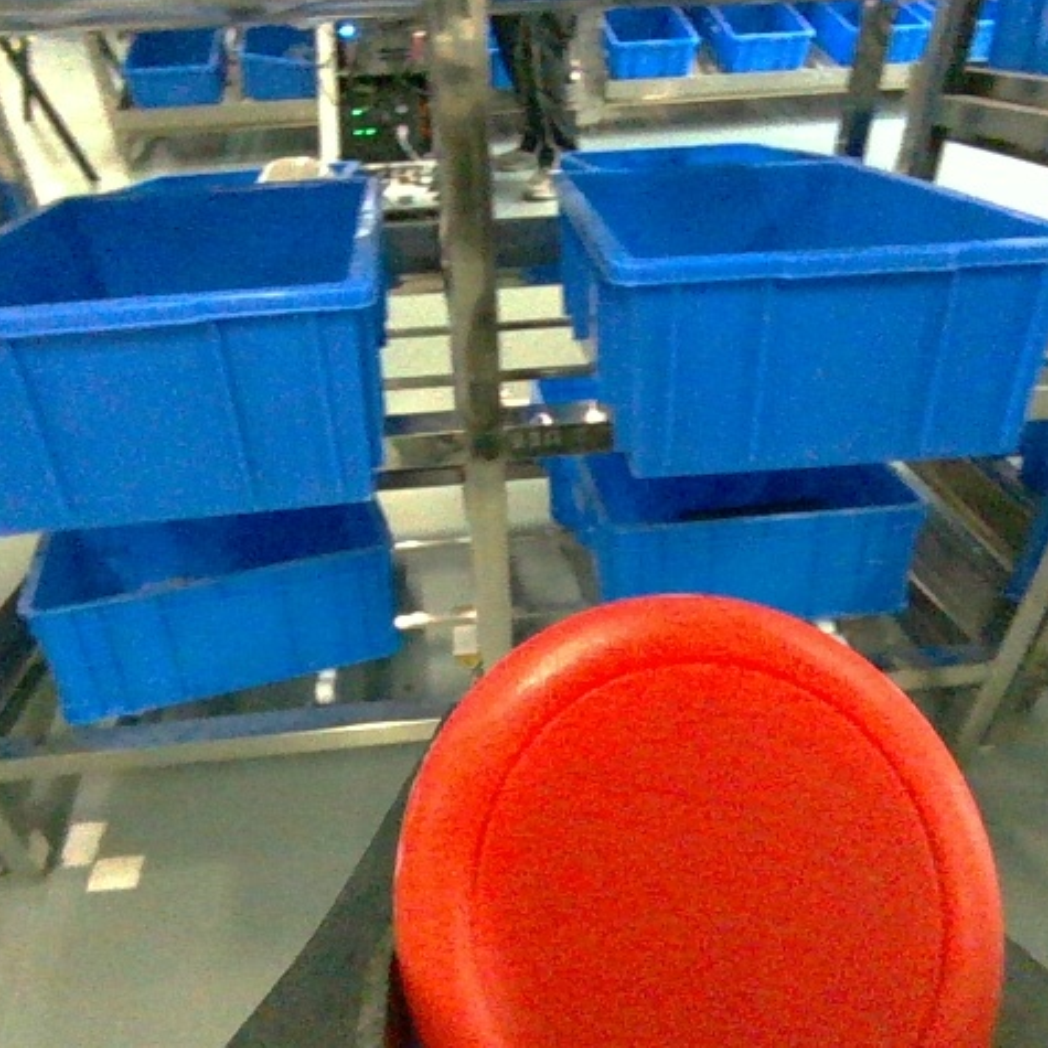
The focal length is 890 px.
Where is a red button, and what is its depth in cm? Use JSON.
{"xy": [700, 837], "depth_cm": 6.4}
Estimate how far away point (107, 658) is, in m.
1.035
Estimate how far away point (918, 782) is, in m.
0.064
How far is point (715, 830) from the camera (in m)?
0.064
